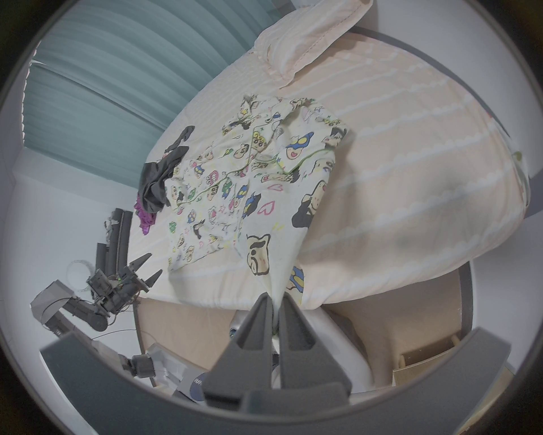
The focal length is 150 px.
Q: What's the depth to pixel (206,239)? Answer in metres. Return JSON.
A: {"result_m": 0.350}
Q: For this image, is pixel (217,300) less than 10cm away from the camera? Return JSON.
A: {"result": false}
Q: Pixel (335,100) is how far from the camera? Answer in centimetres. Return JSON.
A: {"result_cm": 25.5}
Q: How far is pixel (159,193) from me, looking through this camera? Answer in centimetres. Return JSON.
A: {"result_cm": 52.3}
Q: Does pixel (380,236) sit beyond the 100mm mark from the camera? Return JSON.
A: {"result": true}
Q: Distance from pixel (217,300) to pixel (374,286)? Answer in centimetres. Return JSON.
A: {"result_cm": 31.8}
